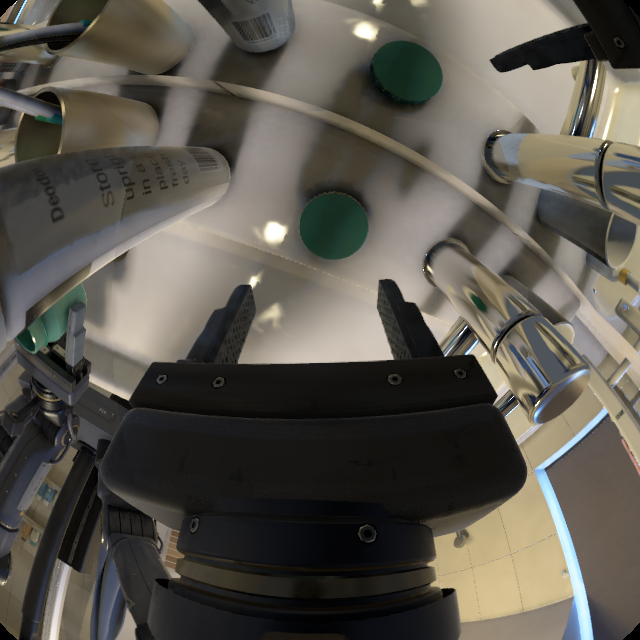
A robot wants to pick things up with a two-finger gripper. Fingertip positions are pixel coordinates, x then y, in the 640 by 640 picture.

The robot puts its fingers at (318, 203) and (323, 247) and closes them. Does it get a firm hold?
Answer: No

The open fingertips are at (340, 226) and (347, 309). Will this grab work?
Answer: No

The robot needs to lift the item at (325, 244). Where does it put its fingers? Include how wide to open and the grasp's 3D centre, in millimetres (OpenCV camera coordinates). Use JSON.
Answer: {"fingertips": [[288, 233], [377, 216]], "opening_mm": 79, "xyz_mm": [11, -82, 217]}

